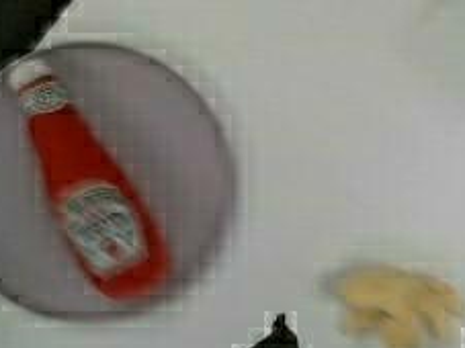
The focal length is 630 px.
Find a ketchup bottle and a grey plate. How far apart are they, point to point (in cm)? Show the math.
Ketchup bottle: pixel (119, 256), depth ≈ 50.7 cm
Grey plate: pixel (160, 154), depth ≈ 54.2 cm
Gap in the image plane ≈ 9.1 cm
Depth gap = 54.2 − 50.7 = 3.5 cm
Straight-line distance = √(gap in the image plane² + depth gap²) = √(9.1² + 3.5²) = 9.7 cm
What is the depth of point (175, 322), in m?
0.54
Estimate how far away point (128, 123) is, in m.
0.54
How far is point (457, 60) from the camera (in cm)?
54.1
